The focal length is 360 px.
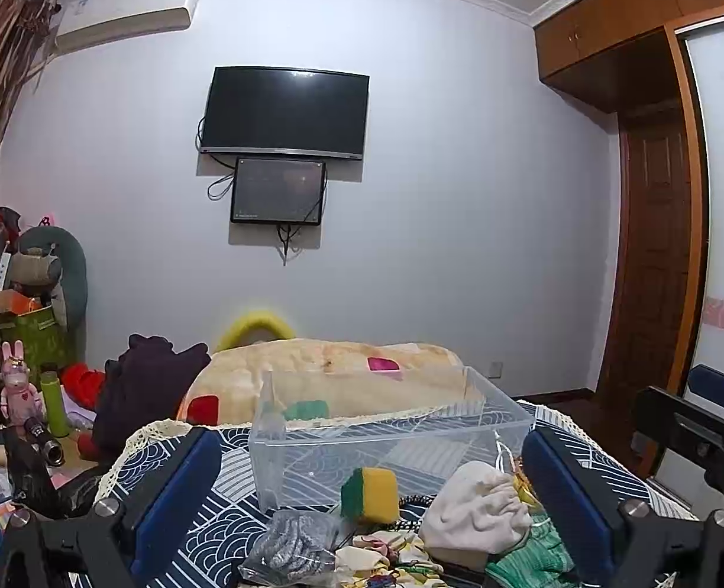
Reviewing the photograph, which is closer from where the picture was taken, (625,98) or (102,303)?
(102,303)

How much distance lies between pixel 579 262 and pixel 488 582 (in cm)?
227.0

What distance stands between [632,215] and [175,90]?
2.697 meters

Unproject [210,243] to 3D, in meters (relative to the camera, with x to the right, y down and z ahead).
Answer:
(-0.681, -0.238, 1.537)

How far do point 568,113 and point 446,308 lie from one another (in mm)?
1535

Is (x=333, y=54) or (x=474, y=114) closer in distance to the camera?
(x=333, y=54)

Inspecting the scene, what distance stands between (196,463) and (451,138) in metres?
1.904

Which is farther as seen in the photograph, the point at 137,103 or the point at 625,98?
the point at 625,98

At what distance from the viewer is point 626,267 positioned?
6.242ft

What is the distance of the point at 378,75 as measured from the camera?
1591 millimetres

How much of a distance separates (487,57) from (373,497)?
88.00 inches

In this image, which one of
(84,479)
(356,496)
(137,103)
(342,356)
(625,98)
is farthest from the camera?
(625,98)

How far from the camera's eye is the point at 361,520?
217 mm

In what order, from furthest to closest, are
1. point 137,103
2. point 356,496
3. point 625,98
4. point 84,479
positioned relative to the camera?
point 625,98
point 137,103
point 84,479
point 356,496

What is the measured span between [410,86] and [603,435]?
218.8 centimetres

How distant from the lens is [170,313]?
5.018ft

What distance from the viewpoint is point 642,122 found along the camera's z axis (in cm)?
165.3

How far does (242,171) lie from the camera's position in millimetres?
1453

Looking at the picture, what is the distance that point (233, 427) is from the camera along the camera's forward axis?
42.8 centimetres

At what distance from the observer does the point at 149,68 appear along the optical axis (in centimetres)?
132.6

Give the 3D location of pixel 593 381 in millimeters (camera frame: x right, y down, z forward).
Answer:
(1623, 583, 2120)

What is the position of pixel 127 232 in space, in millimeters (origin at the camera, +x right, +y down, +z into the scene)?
(-1092, -312, 1430)

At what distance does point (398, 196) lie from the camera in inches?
66.92
